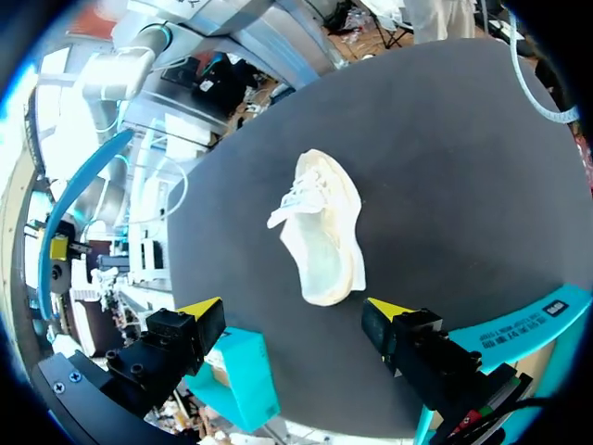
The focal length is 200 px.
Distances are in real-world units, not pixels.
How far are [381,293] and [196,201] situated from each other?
70.1 centimetres

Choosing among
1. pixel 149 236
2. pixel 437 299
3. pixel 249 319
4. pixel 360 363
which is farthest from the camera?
pixel 149 236

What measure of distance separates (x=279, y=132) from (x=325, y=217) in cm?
33.1

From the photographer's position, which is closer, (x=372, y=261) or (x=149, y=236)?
(x=372, y=261)

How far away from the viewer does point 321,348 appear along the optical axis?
36.8 centimetres

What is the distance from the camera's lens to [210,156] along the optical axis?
0.677 meters

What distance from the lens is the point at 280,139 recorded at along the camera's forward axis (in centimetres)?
48.0

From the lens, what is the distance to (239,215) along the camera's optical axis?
542mm

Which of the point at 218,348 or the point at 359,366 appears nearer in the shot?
the point at 359,366

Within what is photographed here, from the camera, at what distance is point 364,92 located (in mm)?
352

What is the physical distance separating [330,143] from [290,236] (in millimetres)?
233

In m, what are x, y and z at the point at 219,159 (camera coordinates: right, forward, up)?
(-0.270, 0.637, 0.241)

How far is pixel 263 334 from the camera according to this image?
1.513 ft

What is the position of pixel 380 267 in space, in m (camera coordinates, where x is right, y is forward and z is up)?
(0.153, 0.322, -0.072)

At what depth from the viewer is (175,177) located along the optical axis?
1.656 m

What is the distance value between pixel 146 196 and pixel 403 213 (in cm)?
183.3

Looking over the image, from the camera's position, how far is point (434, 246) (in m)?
0.269

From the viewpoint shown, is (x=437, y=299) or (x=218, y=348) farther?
(x=218, y=348)

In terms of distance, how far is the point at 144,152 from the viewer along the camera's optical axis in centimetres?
177.7

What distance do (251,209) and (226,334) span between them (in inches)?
14.22

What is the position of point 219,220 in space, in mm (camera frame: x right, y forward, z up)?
(-243, 600, 23)

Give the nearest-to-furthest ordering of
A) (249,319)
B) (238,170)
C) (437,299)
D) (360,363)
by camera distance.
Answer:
(437,299) < (360,363) < (249,319) < (238,170)

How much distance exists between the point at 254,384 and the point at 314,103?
2.431 ft
